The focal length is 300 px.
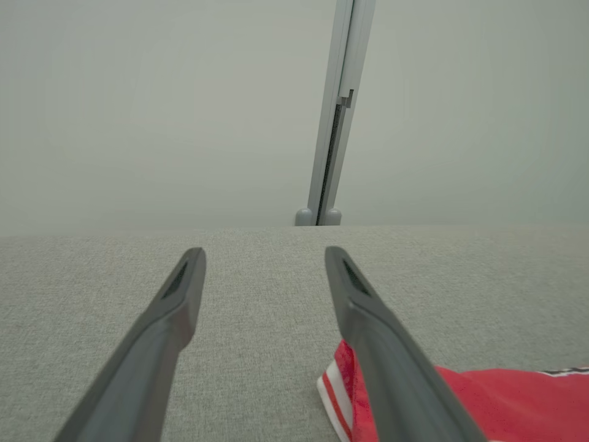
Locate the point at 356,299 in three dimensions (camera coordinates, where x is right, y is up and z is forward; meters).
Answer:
(0.017, -0.022, 0.083)

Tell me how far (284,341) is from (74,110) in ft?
1.97

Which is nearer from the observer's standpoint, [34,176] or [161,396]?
[161,396]

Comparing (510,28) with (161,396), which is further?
(510,28)

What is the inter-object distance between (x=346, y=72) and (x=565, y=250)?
0.47m

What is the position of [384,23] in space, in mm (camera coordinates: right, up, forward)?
(170, 373, 582)

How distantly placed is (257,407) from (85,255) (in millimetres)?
241

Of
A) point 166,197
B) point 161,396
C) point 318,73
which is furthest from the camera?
point 166,197

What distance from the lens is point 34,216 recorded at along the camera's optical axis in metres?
0.61

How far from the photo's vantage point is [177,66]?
1.784 ft

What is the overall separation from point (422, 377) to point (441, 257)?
317 mm

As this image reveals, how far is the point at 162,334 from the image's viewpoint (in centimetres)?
6.9

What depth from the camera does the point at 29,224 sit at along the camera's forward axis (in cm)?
61.7

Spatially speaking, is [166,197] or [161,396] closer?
[161,396]

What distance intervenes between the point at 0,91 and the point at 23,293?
1.646ft

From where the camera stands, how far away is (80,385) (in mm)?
166

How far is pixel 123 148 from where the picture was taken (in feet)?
1.93

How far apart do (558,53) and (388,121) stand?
399 mm

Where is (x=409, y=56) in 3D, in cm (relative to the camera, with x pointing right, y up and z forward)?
(23.0, 32.9, 61.8)

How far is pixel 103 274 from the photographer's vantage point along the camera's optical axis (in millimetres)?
263

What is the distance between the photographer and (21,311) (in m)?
0.21

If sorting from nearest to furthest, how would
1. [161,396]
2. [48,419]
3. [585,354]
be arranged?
1. [161,396]
2. [48,419]
3. [585,354]

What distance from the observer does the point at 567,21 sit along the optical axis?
0.64 m
